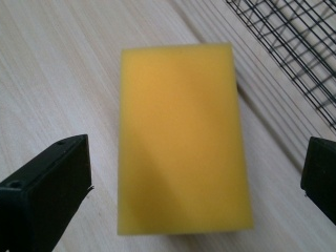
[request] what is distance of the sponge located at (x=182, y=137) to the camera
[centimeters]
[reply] about 12.7cm
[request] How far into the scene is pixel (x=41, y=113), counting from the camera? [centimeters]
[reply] about 16.9cm
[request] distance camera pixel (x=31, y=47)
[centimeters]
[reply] about 18.3cm
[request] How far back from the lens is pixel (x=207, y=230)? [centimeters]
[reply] about 11.6cm
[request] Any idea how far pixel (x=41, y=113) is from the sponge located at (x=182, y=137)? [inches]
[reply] about 4.3in
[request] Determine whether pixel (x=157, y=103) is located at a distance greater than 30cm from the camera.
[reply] no
